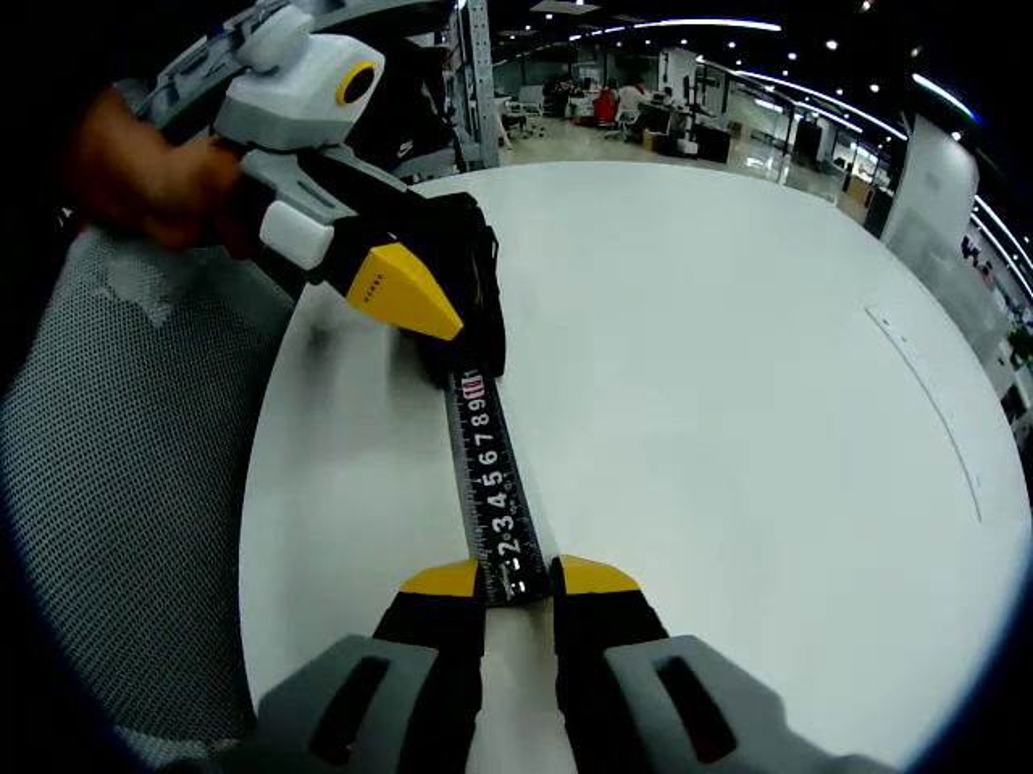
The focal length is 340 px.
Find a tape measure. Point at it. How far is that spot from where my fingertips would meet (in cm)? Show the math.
Where the fingertips would meet: at (532, 554), depth ≈ 12.5 cm
Tape measure: at (501, 528), depth ≈ 12.0 cm
Ahead = object depth − fingertip depth = 12.0 − 12.5 = -0.5 cm
Right of the fingertips ≈ -1.2 cm
Down from the fingertips ≈ -1.4 cm
Straight-line distance = √(ahead² + right² + down²) = √((-0.5)² + (-1.2)² + (-1.4)²) = 1.9 cm
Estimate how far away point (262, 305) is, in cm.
23.1
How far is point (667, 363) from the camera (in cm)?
18.6
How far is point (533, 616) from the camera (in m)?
0.112
